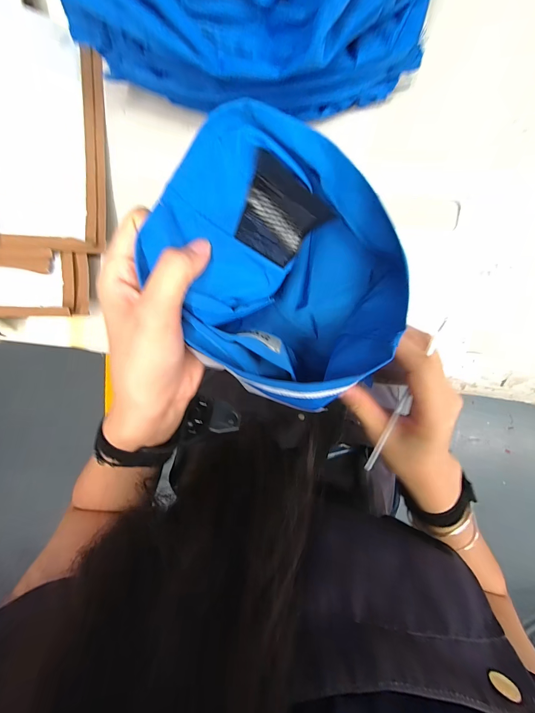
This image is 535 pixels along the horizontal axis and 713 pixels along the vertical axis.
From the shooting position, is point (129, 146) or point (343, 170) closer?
point (343, 170)

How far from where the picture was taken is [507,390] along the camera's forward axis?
0.892 ft

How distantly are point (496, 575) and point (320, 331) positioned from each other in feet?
1.091

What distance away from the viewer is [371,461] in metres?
0.235

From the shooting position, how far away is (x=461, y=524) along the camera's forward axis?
282 millimetres

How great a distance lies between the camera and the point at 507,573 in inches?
52.86

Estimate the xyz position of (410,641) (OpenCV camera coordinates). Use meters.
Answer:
(0.084, 0.168, 0.176)

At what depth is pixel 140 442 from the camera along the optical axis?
0.207 metres

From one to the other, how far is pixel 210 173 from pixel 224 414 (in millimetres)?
178

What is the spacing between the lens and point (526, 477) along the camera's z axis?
1170 mm

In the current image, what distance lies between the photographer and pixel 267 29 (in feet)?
0.609

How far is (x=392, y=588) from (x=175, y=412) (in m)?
0.192

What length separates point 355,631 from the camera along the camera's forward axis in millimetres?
167

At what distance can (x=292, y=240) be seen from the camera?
15.8 centimetres

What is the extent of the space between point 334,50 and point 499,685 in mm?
384

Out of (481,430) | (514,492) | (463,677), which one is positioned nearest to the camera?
(463,677)

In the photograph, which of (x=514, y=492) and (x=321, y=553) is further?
(x=514, y=492)

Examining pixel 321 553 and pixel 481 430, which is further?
pixel 481 430

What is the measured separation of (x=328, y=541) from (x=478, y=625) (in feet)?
0.353

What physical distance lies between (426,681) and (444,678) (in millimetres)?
14

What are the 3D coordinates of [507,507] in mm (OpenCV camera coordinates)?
(1001, 631, 1244)

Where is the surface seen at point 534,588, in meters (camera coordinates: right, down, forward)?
(1.140, 0.991, 1.276)

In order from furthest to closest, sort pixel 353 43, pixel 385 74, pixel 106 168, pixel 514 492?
1. pixel 514 492
2. pixel 106 168
3. pixel 385 74
4. pixel 353 43
